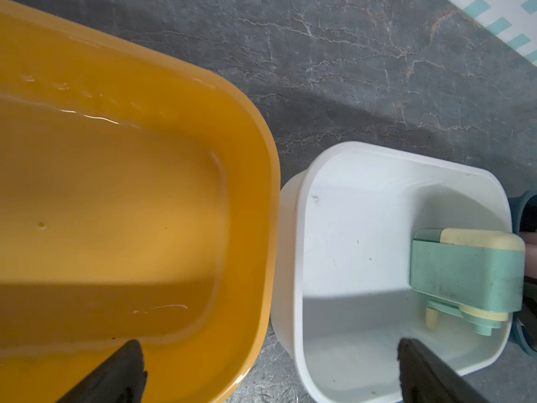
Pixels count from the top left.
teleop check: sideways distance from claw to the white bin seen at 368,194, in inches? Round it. right 4 in
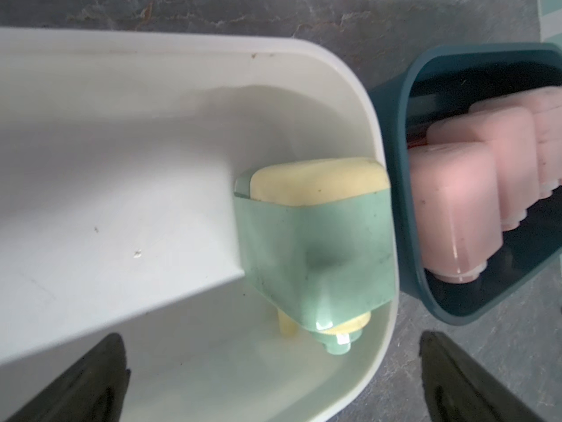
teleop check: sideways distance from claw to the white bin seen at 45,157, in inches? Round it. left 4 in
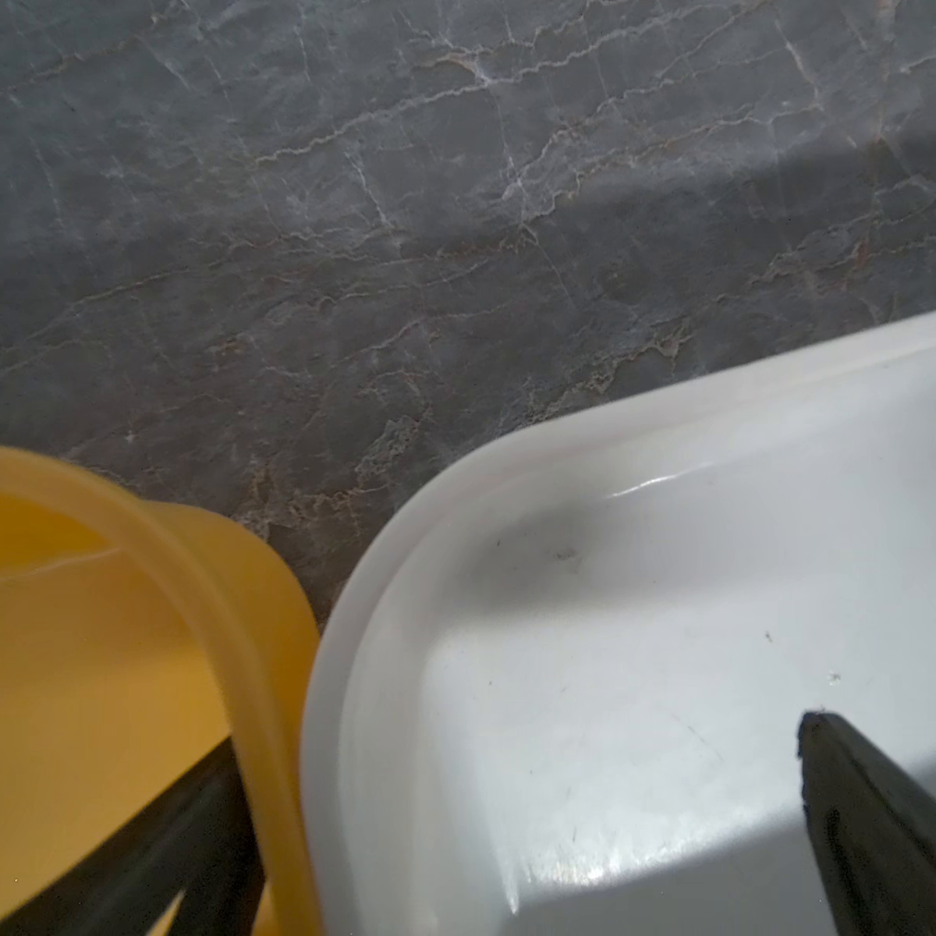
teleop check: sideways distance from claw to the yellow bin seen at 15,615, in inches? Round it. left 5 in
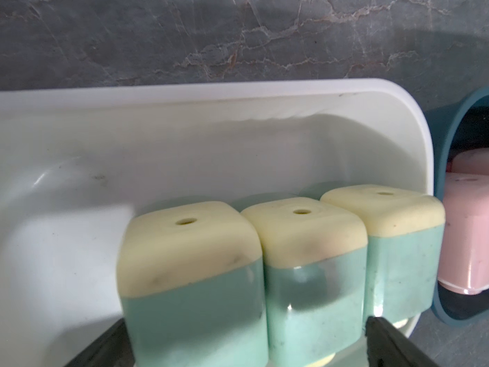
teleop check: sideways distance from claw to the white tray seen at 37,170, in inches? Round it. left 4 in
